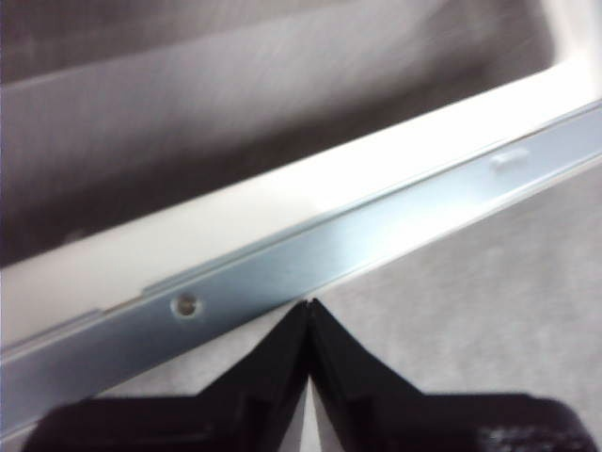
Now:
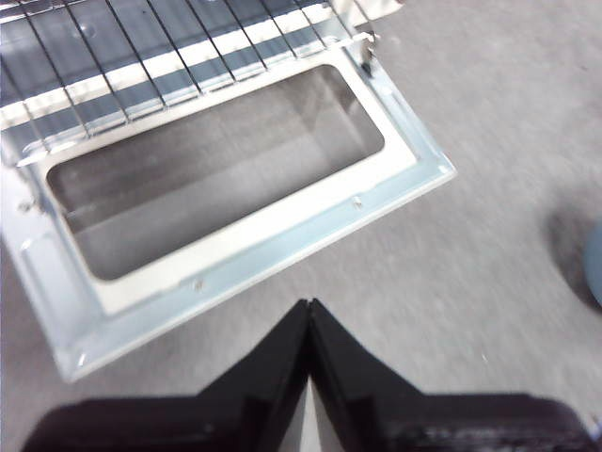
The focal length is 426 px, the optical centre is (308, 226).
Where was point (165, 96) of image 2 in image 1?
out of view
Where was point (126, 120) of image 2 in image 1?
out of view
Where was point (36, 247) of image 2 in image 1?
out of view
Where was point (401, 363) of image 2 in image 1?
hidden
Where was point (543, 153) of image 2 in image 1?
out of view
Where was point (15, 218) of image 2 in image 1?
out of view
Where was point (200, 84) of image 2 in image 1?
out of view
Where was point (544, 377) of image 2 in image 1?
out of view
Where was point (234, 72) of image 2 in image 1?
out of view
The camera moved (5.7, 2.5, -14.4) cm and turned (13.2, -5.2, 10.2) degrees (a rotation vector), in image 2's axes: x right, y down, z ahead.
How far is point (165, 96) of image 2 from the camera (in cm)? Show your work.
In image 1: out of view, so can't triangulate
Depth ≈ 30.4 cm
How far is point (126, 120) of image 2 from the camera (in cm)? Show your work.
In image 1: out of view, so can't triangulate
Depth ≈ 28.8 cm
